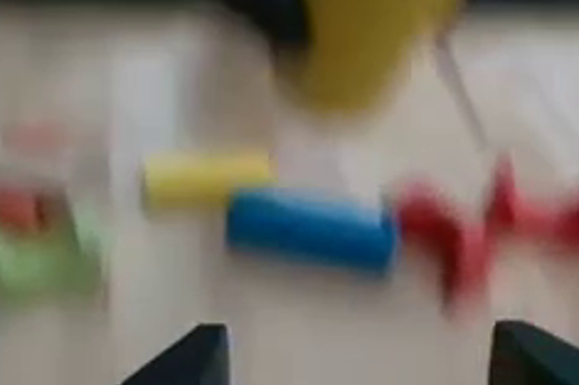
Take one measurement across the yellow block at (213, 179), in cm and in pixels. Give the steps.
Actual span ≈ 7.2 cm
Opposite edges: (143, 181), (271, 178)
Span in pixels = sqrt((271 - 143)^2 + (181 - 178)^2) = 128 px
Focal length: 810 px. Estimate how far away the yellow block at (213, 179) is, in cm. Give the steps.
Depth = focal length * actual span / span in pixels = 810 * 7.2 / 128 = 45.6 cm
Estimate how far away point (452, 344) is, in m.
0.407
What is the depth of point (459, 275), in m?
0.414
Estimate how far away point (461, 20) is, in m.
0.659
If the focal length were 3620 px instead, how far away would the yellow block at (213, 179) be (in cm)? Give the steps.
Depth = focal length * actual span / span in pixels = 3620 * 7.2 / 128 = 203.6 cm
